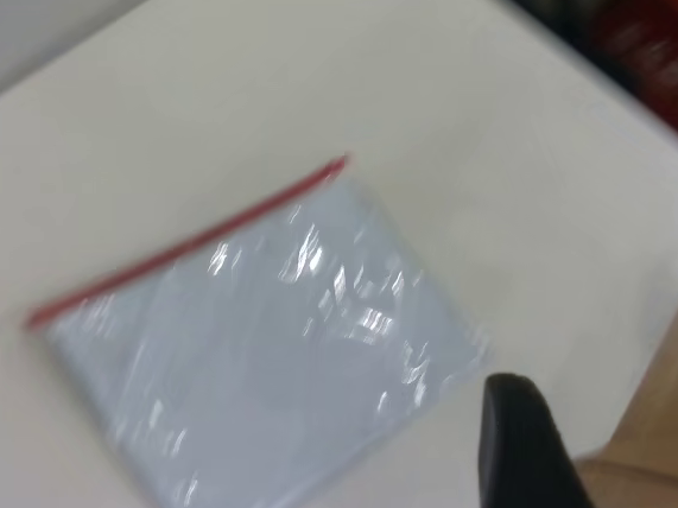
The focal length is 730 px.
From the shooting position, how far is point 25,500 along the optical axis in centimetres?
49.9

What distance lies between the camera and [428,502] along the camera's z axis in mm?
570

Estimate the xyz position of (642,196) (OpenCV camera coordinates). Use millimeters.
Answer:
(310, -59, 742)

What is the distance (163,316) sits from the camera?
22.56 inches

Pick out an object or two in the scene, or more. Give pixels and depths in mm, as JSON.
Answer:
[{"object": "bag", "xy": [261, 357], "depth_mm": 579}]

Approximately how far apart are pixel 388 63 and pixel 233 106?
0.549 feet

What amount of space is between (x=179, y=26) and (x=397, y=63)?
8.46 inches

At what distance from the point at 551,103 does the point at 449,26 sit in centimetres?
13.6

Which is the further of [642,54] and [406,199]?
[642,54]

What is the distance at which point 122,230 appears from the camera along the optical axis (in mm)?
606

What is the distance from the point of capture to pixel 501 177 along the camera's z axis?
2.325 ft

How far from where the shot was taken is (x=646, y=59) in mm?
1599

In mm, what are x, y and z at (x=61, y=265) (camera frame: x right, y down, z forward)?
(-218, 9, 579)

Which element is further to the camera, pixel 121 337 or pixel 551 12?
pixel 551 12

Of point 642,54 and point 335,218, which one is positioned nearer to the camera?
point 335,218

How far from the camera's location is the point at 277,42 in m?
0.720

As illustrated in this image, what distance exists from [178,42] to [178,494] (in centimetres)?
41.4

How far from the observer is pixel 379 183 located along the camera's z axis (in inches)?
26.47
